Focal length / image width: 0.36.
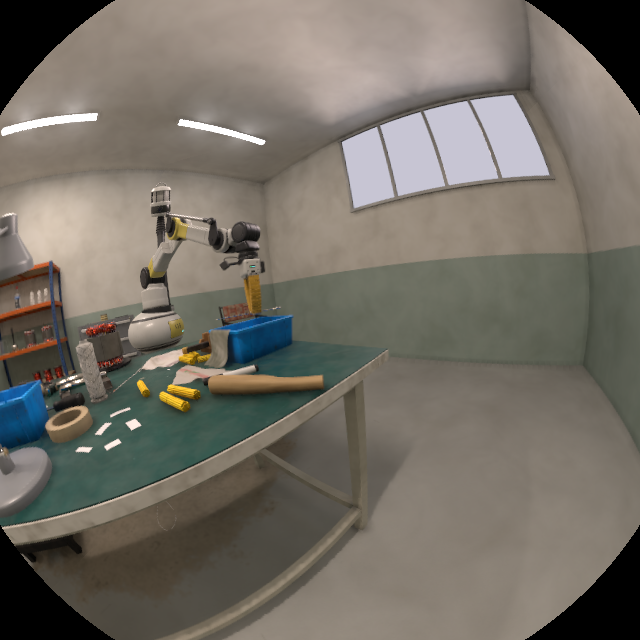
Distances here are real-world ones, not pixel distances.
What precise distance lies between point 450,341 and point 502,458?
1558 millimetres

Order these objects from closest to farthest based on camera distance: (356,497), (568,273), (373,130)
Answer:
(356,497)
(568,273)
(373,130)

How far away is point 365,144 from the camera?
7.438 ft

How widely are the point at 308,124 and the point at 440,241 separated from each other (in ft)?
6.886

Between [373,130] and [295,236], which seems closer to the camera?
[373,130]

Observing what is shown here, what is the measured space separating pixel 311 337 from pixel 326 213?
1.845 meters

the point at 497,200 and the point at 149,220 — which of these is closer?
the point at 497,200

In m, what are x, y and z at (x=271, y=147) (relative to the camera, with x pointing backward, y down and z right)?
(-2.489, -2.381, -0.669)

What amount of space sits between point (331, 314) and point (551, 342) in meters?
2.766

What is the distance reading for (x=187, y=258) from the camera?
271.8cm

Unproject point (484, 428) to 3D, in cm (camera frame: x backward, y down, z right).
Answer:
(-105.2, 67.3, 102.0)

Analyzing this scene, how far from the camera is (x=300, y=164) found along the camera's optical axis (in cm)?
299.0

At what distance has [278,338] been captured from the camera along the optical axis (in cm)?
70.0

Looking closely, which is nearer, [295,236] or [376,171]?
[376,171]

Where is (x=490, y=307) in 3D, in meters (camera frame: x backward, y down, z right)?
(-1.833, -0.124, 1.690)

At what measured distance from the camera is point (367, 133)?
220.1 cm

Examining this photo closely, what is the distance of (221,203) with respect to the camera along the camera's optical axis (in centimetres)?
304.1

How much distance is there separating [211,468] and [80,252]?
3.174m

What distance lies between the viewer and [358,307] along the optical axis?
9.422ft

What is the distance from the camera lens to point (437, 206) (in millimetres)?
1972

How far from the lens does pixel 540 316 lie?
1479 millimetres

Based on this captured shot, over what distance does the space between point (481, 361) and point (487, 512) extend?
1804mm

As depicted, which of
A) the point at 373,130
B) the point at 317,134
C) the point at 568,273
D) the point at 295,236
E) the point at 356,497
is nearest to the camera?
the point at 356,497
